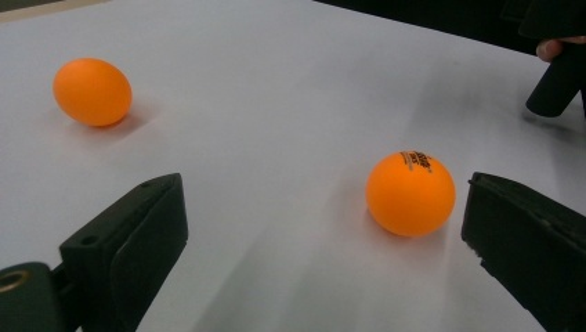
**Question:** How wide does the hand have to open to take the orange ball at column 409, row 184?
A) 9 millimeters B) 19 millimeters C) 76 millimeters D) 38 millimeters
**Answer:** D

